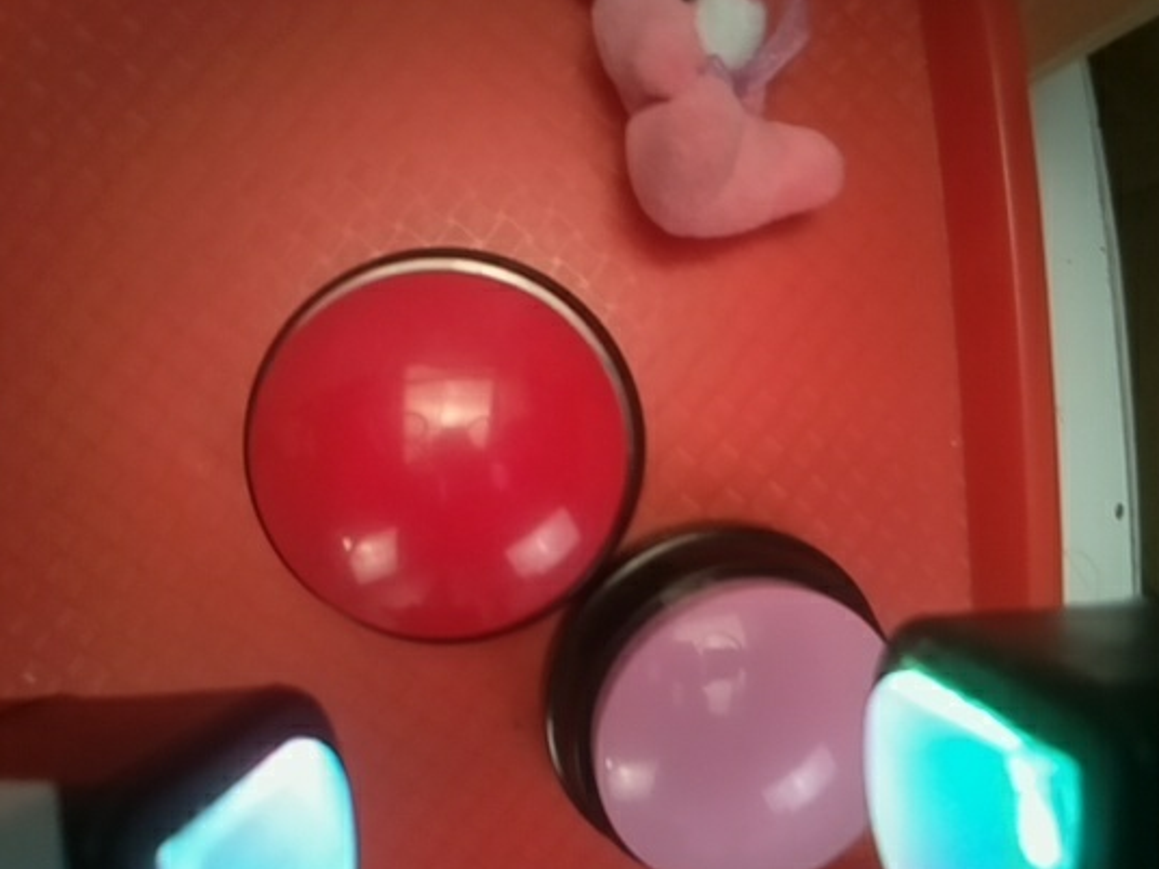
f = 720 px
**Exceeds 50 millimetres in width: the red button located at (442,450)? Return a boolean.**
true

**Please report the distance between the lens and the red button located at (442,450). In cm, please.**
13.4 centimetres

